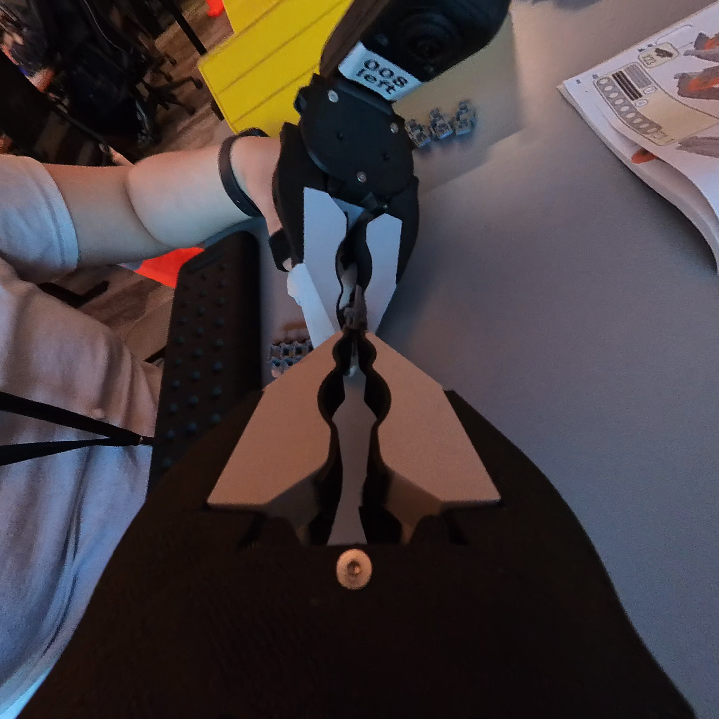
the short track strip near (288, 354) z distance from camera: 23.7 centimeters
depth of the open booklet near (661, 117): 17.7 centimeters
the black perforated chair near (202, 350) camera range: 25.4 centimeters
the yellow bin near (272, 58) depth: 27.3 centimeters
